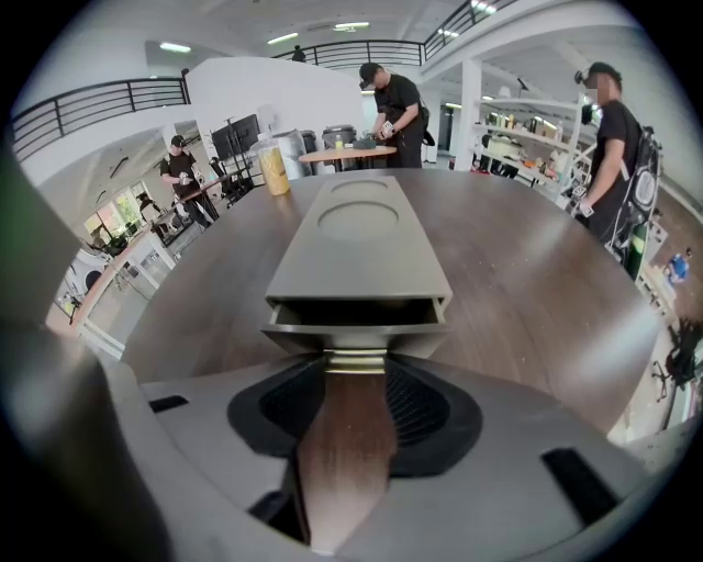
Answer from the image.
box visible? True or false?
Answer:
true
